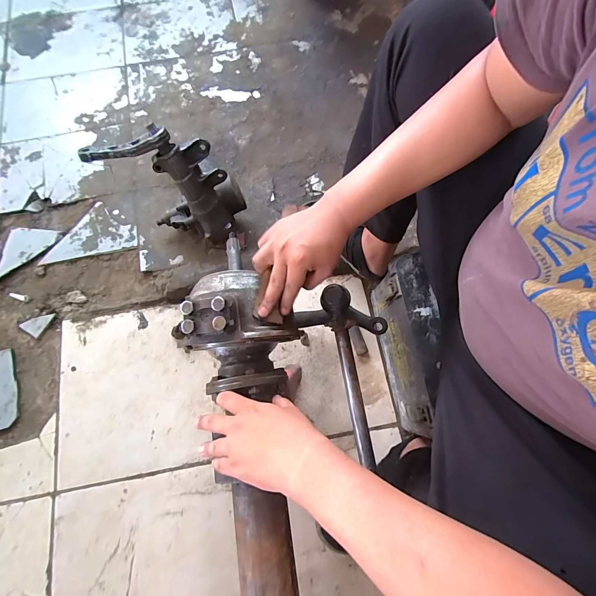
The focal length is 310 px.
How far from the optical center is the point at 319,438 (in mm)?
323

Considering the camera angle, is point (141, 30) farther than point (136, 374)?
Yes

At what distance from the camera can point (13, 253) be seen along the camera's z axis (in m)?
0.836

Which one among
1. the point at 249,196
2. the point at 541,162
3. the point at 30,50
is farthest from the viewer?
the point at 30,50

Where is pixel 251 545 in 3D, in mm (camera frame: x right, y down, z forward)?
(-60, 314, 394)

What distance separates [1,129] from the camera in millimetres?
931

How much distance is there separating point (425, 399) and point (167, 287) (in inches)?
25.62

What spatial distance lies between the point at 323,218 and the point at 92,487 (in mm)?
782

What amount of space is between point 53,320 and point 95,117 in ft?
2.117

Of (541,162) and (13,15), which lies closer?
(541,162)

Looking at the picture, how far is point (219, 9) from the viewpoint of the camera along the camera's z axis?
1.113 metres

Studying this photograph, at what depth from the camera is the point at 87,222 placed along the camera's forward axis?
2.860 ft

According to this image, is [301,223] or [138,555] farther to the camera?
[138,555]

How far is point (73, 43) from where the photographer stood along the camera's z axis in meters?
1.055

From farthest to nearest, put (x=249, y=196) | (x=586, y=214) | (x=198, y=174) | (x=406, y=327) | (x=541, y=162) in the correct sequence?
(x=249, y=196), (x=198, y=174), (x=406, y=327), (x=541, y=162), (x=586, y=214)

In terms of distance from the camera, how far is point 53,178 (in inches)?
35.86

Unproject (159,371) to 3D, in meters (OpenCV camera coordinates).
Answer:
(-0.349, 0.184, 0.782)

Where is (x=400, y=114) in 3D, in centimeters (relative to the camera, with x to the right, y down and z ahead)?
(15.4, -27.6, 46.7)

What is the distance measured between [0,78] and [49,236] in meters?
0.602

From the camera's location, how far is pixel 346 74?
3.423 feet

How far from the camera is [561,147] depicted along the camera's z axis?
21.7 centimetres

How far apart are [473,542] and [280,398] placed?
0.250 m

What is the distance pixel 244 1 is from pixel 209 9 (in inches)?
5.12
